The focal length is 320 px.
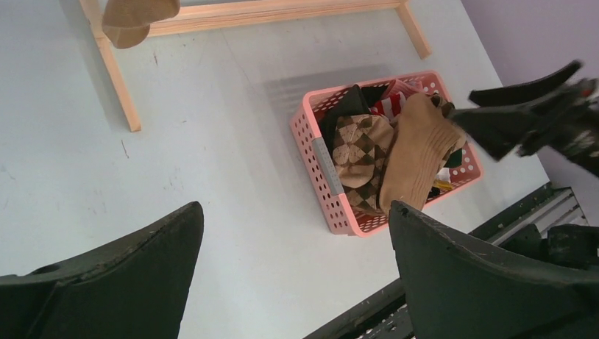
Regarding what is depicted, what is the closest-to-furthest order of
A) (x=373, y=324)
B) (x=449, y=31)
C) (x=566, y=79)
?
(x=566, y=79), (x=373, y=324), (x=449, y=31)

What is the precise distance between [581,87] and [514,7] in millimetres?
617

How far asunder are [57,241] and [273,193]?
261 millimetres

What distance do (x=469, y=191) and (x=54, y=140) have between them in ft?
2.274

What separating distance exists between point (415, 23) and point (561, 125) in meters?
0.441

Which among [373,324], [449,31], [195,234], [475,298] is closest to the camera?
[475,298]

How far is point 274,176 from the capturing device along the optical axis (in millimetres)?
470

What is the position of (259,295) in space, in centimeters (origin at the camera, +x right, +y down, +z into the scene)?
(-5.3, 16.7, 41.5)

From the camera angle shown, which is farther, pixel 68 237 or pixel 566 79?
pixel 566 79

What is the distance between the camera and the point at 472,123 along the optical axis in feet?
1.238

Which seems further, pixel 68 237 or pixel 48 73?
pixel 48 73

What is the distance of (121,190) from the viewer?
1.252 ft

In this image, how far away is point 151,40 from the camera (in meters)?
0.448

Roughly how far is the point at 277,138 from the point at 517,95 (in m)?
0.332

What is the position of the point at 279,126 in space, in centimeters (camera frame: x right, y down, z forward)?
(-3.1, -6.7, 49.7)

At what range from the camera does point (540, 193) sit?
74.7cm

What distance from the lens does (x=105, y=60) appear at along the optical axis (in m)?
0.394

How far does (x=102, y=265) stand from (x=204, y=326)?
13.87 inches

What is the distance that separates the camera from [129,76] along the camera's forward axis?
42.2 cm

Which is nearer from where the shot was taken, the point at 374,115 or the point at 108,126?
the point at 108,126

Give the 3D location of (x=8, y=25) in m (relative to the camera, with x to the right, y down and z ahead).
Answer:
(-0.352, -0.174, 0.379)

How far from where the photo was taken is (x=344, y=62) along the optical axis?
590mm

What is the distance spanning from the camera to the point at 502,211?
2.191 ft
